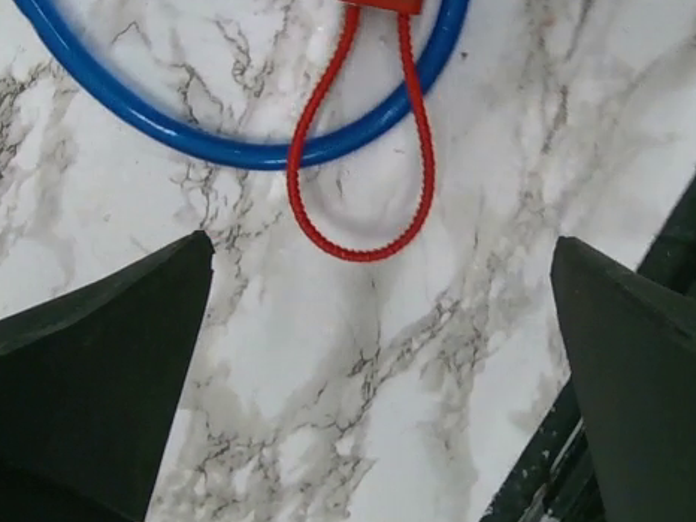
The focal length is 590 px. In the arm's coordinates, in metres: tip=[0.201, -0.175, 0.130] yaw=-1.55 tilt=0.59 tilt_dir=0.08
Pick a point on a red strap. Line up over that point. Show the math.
Red strap: pixel (357, 256)
Spot straight below the gripper: (403, 146)
Error right in the picture ≈ -0.020 m
Error up in the picture ≈ -0.046 m
Picture right, in the arm's axes = (cos(yaw), sin(yaw)) = (cos(-1.55), sin(-1.55)) = (0.021, -1.000)
Picture up, in the arm's axes = (-sin(yaw), cos(yaw)) = (1.000, 0.021)
Move = error right * picture right + error up * picture up = -0.020 * (0.021, -1.000) + (-0.046) * (1.000, 0.021) = (-0.046, 0.019) m
Goal = tip + move = (0.201, -0.175) + (-0.046, 0.019) = (0.155, -0.156) m
Length of the move = sqrt((-0.046)^2 + 0.019^2) = 0.050 m
Lined up before moving (within 0.02 m)? 0.050 >= 0.02, so no
